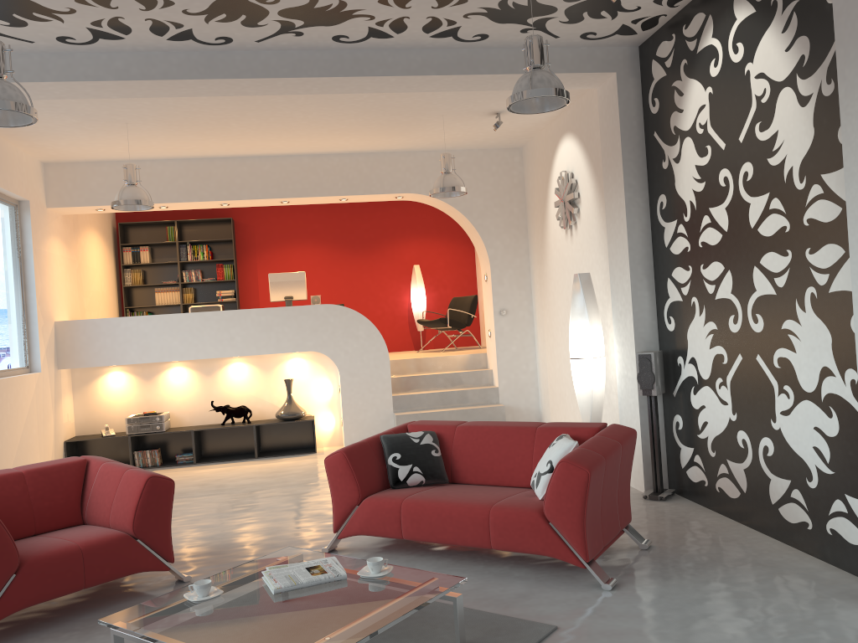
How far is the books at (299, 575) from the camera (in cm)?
350.0
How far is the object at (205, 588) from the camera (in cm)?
332.9
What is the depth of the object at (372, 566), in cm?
348.4
